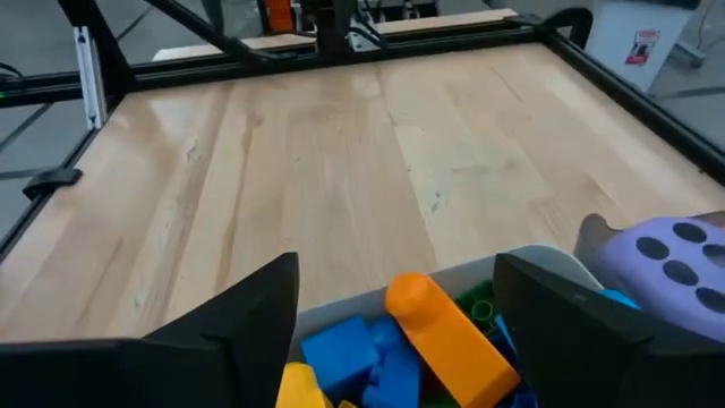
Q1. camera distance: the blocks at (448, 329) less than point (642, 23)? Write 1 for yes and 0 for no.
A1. 1

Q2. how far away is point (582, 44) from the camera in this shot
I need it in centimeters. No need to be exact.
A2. About 64 centimeters

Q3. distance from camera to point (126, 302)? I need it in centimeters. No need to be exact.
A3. About 31 centimeters

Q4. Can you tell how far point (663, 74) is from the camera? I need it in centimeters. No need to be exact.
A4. About 219 centimeters

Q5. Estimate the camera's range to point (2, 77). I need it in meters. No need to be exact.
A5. About 0.61 meters

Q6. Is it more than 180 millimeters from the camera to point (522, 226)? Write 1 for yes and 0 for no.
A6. 1

